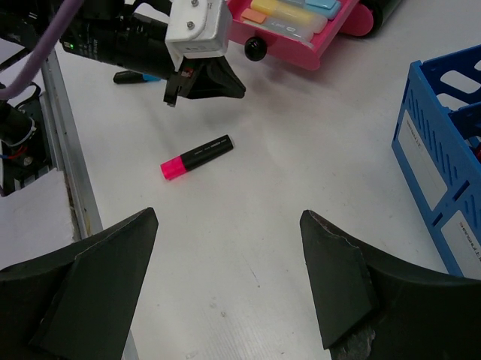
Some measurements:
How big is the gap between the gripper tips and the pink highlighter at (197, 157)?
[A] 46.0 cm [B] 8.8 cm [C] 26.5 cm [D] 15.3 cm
[C] 26.5 cm
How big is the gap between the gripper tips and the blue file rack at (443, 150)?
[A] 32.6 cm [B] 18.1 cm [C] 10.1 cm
[B] 18.1 cm
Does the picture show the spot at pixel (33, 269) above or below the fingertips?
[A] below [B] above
[A] below
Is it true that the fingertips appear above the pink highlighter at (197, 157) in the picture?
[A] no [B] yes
[A] no
